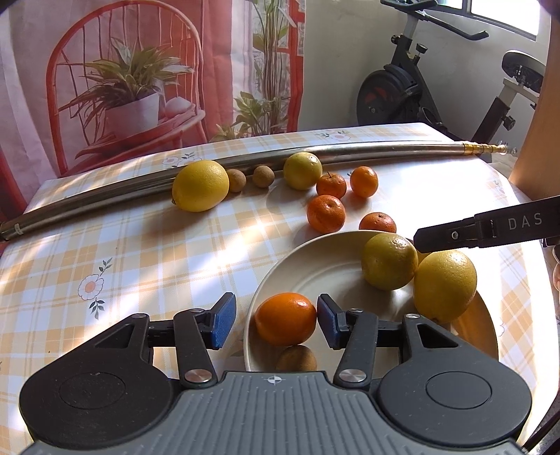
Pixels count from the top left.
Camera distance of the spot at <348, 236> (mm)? 219
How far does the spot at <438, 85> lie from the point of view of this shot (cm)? 98.9
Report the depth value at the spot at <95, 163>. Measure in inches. 18.7
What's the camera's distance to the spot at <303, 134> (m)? 0.452
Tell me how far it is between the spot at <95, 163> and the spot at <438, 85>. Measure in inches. 58.4
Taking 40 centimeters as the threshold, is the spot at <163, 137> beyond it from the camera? Yep.
